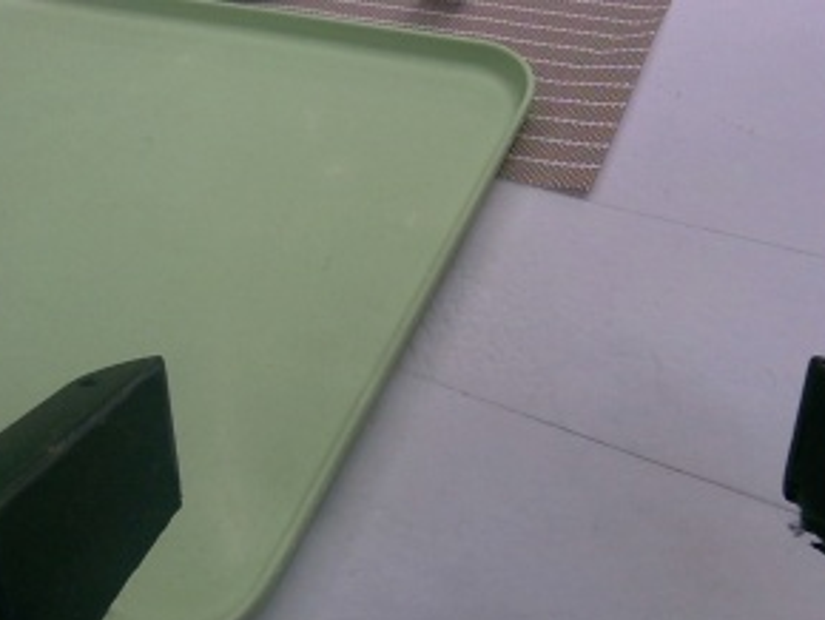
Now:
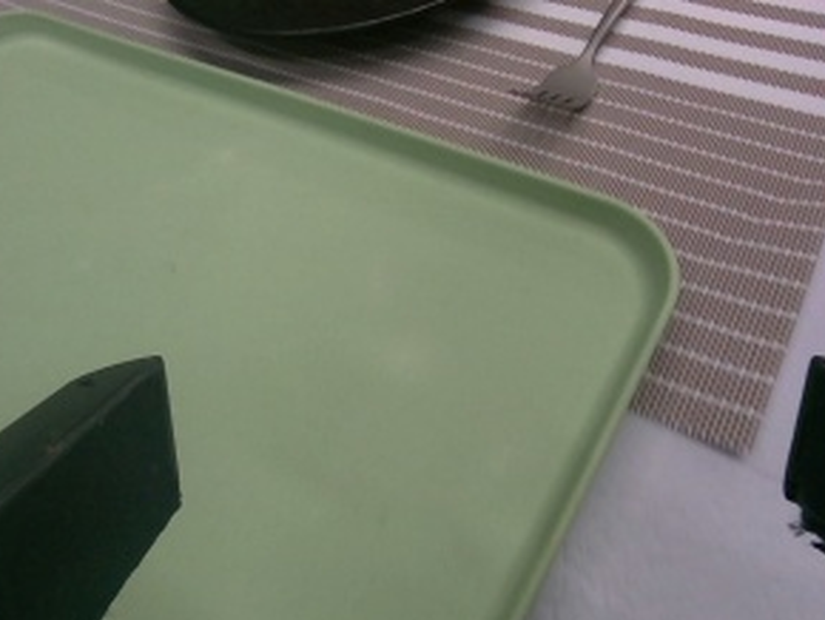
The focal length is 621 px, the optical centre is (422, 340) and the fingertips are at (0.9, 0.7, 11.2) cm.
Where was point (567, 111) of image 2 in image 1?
out of view
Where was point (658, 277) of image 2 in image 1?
[519, 88]
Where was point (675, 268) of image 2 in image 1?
[532, 81]
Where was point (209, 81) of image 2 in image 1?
[165, 7]
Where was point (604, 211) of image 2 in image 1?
[480, 52]
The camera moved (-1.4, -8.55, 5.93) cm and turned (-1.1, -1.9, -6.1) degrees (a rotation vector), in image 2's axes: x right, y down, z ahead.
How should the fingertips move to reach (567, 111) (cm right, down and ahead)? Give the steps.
Match in image 1: out of view, so can't triangulate
Estimated depth ~ 25.5 cm
Right of the camera = (x - centre x) * depth / focal length = (567 - 422) * 25.5 / 621 = 6.0 cm
Down from the camera = (y - centre y) * depth / focal length = (111 - 340) * 25.5 / 621 = -9.4 cm
From the fingertips = (right, down, depth) - fingertips = (6.0, -9.4, 25.5) - (0.9, 0.7, 11.2) = (5.1, -10.1, 14.3) cm
Would the fingertips close on that exact spot? no
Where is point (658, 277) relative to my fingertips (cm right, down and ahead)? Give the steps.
Match in image 1: (519, 88)
Lens distortion: small
Without the rotation = (519, 88) rotated by (1.1, 1.9, 6.1) degrees = (568, 85)
Parallax in y = 85 - 277 = -192 px
Pixels from centre = 85 - 340 = -255 px
Depth = (focal length * move down - pixels from centre * move ahead) / parallax = (621 * (-8.55) - (-255) * 5.93) / (-192) = (-5309.55 - (-1512.15)) / (-192) = -3797.4 / (-192) = 19.8 cm
Right of the camera = (x - centre x) * depth / focal length = (658 - 422) * 19.8 / 621 = 7.5 cm
Down from the camera = (y - centre y) * depth / focal length = (277 - 340) * 19.8 / 621 = -2.0 cm
From the fingertips = (right, down, depth) - fingertips = (7.5, -2.0, 19.8) - (0.9, 0.7, 11.2) = (6.6, -2.7, 8.6) cm
Would the fingertips close on that exact spot? no
